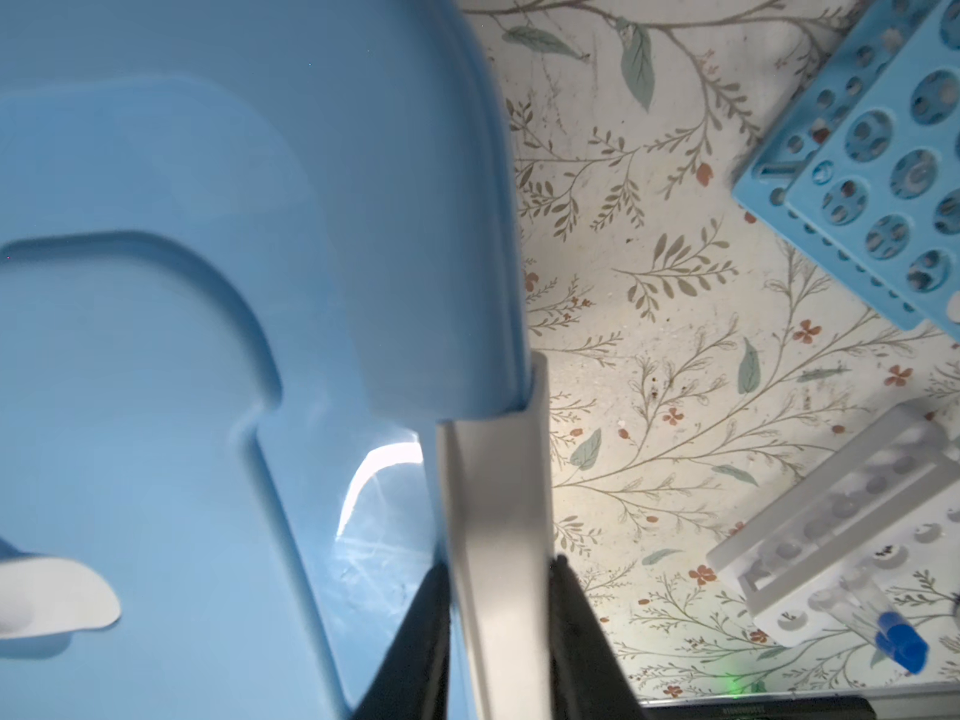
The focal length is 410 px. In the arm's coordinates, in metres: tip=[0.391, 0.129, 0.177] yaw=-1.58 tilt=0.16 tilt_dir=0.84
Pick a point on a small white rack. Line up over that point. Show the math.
Small white rack: at (852, 541)
Where the gripper would land: (495, 588)
Gap right in the image ≈ 0.191 m
Gap up in the image ≈ -0.096 m, ignoring height (the point only appears above the landing spot because of the viewpoint)
Image right, in the arm's axes = (cos(yaw), sin(yaw)) = (cos(-1.58), sin(-1.58)) = (-0.009, -1.000)
Image up, in the arm's axes = (-sin(yaw), cos(yaw)) = (1.000, -0.009)
Move = gap right × image right + gap up × image up = 0.191 × (-0.009, -1.000) + (-0.096) × (1.000, -0.009) = (-0.098, -0.190) m
Goal = tip + move = (0.391, 0.129) + (-0.098, -0.190) = (0.293, -0.061) m
Distance to move = √((-0.098)² + (-0.190)²) = 0.214 m
Lined up before moving (within 0.02 m)? 0.214 ≥ 0.02, so no
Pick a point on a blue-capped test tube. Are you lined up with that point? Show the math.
Blue-capped test tube: at (883, 623)
Where the gripper would land: (495, 588)
Gap right in the image ≈ 0.191 m
Gap up in the image ≈ -0.116 m
Image right, in the arm's axes = (cos(yaw), sin(yaw)) = (cos(-1.58), sin(-1.58)) = (-0.009, -1.000)
Image up, in the arm's axes = (-sin(yaw), cos(yaw)) = (1.000, -0.009)
Move = gap right × image right + gap up × image up = 0.191 × (-0.009, -1.000) + (-0.116) × (1.000, -0.009) = (-0.118, -0.190) m
Goal = tip + move = (0.391, 0.129) + (-0.118, -0.190) = (0.273, -0.061) m
Distance to move = √((-0.118)² + (-0.190)²) = 0.224 m
Lined up (within 0.02 m)? 0.224 ≥ 0.02, so no
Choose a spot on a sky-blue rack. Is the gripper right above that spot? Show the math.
Sky-blue rack: at (947, 188)
Where the gripper would land: (495, 588)
Gap right in the image ≈ 0.161 m
Gap up in the image ≈ 0.081 m
Image right, in the arm's axes = (cos(yaw), sin(yaw)) = (cos(-1.58), sin(-1.58)) = (-0.009, -1.000)
Image up, in the arm's axes = (-sin(yaw), cos(yaw)) = (1.000, -0.009)
Move = gap right × image right + gap up × image up = 0.161 × (-0.009, -1.000) + 0.081 × (1.000, -0.009) = (0.080, -0.162) m
Goal = tip + move = (0.391, 0.129) + (0.080, -0.162) = (0.471, -0.033) m
Distance to move = √(0.080² + (-0.162)²) = 0.181 m
Lined up (within 0.02 m)? 0.181 ≥ 0.02, so no
